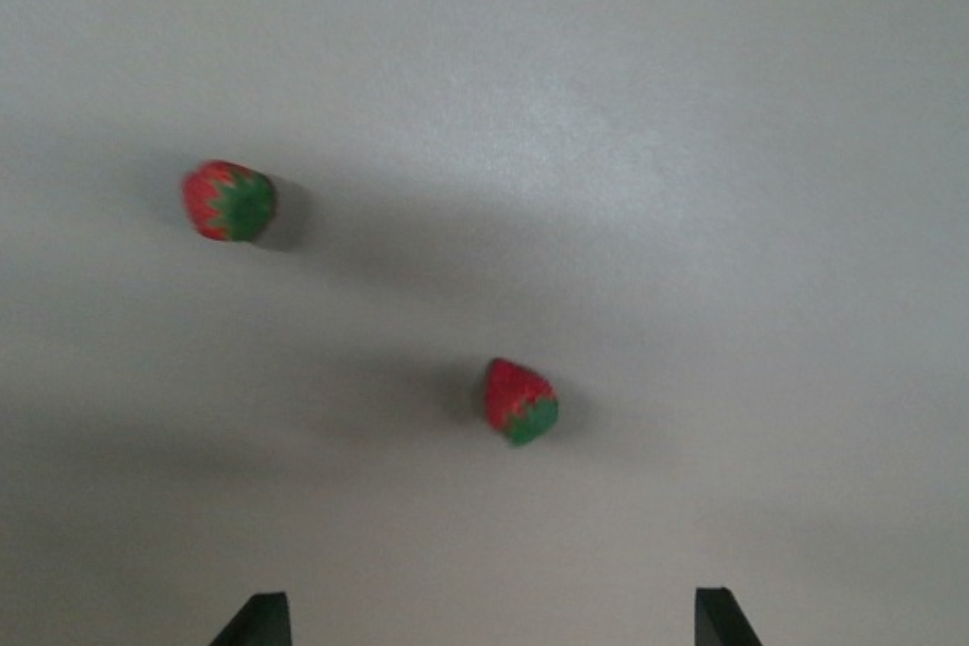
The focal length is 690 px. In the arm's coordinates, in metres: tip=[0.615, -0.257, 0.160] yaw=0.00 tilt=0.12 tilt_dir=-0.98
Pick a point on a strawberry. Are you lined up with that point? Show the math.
Strawberry: pixel (229, 199)
Spot straight below the gripper: (489, 419)
Error right in the picture ≈ -0.097 m
Error up in the picture ≈ 0.096 m
Picture right, in the arm's axes = (cos(yaw), sin(yaw)) = (cos(0.00), sin(0.00)) = (1.000, 0.000)
Picture up, in the arm's axes = (-sin(yaw), cos(yaw)) = (0.000, 1.000)
Move = error right × picture right + error up × picture up = -0.097 × (1.000, 0.000) + 0.096 × (0.000, 1.000) = (-0.097, 0.096) m
Target = tip + move = (0.615, -0.257) + (-0.097, 0.096) = (0.518, -0.161) m
Distance to move = √((-0.097)² + 0.096²) = 0.136 m
Lined up (within 0.02 m)? 0.136 ≥ 0.02, so no
